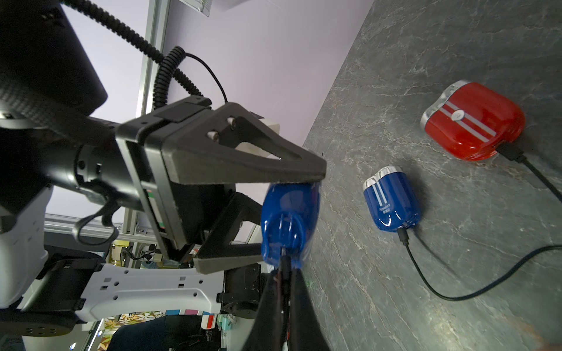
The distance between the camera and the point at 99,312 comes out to 0.297m.
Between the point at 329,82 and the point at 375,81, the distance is 0.192m.
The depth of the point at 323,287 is 0.332m.
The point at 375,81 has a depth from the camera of 0.342m.
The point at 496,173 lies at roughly 0.174m from the camera.
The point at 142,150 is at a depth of 0.103m.
